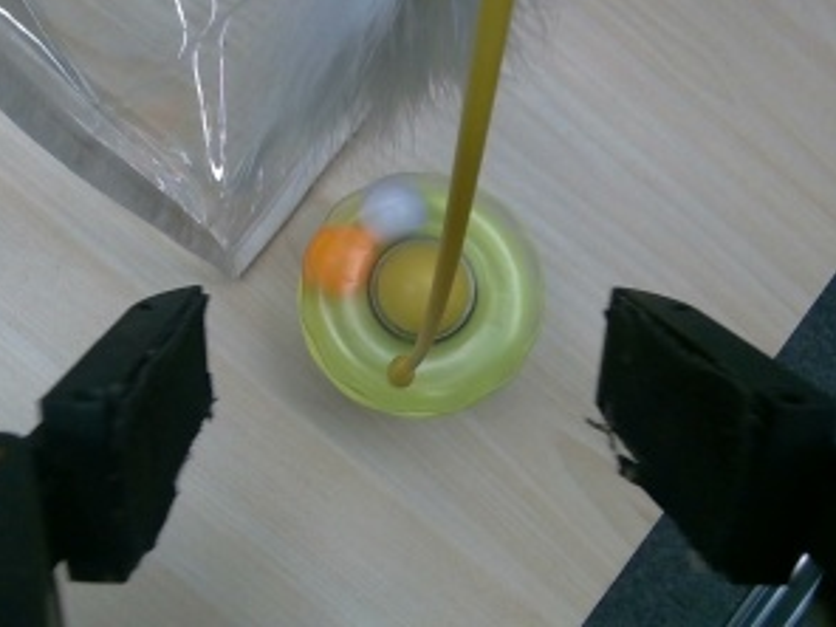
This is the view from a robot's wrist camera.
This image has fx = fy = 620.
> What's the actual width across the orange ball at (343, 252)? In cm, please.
Something like 2.3 cm.
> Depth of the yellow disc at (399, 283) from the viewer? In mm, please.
205 mm or so.
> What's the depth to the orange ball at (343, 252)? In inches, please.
Roughly 8.2 in.
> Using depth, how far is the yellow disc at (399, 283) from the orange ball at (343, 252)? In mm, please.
Approximately 22 mm.
